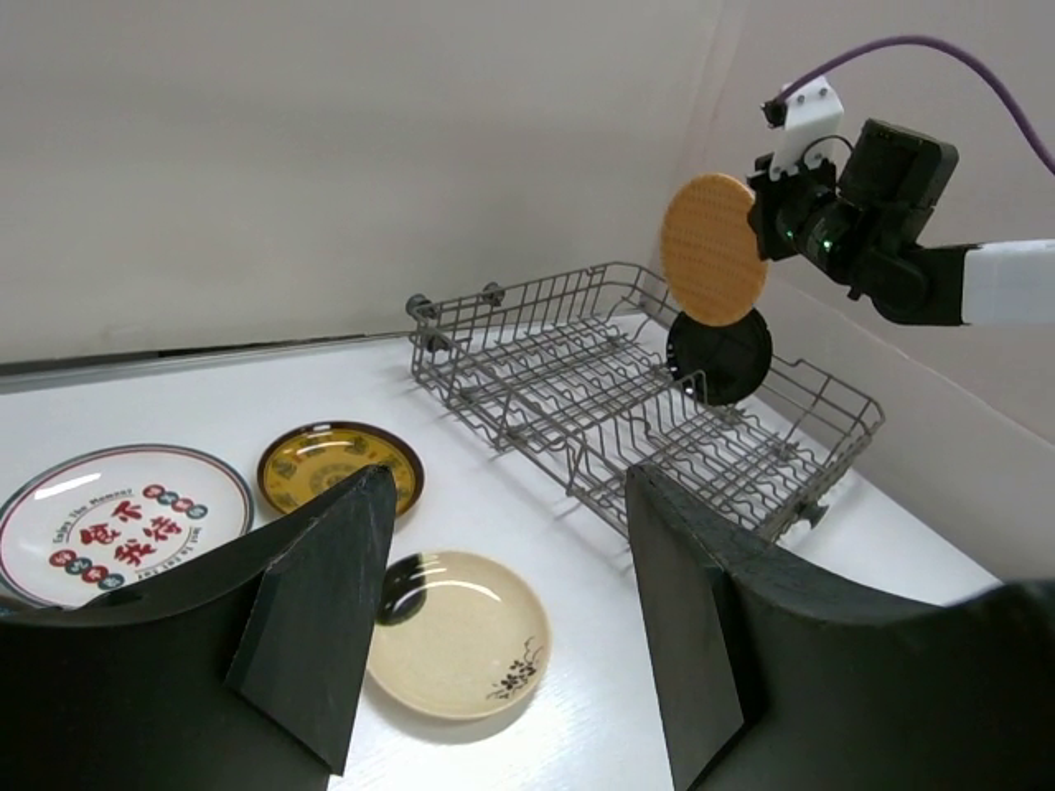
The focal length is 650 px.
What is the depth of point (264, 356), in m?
0.743
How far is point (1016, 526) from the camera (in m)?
0.745
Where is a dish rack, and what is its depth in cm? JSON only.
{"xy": [551, 363], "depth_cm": 87.9}
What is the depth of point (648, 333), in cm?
102.0
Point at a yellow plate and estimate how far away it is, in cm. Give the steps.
Location: (314, 457)
Edge pixels: (259, 467), (422, 469)
Apparent span = sqrt((422 - 259)**2 + (469 - 467)**2) = 163 px
Physical span ~ 14.9 cm
Distance from the camera = focal length * physical span / apparent span = 650 * 14.9 / 163 = 59.4 cm
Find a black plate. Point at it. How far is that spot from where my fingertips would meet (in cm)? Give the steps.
Where the fingertips would meet: pixel (506, 474), depth ~ 14.9 cm
Black plate: pixel (734, 355), depth ~ 83.3 cm
Ahead = object depth - fingertip depth = 83.3 - 14.9 = 68.4 cm
Right of the fingertips ~ 26.8 cm
Down from the fingertips ~ -8.0 cm
Total distance = sqrt(ahead**2 + right**2 + down**2) = sqrt(68.4**2 + 26.8**2 + (-8.0)**2) = 73.9 cm
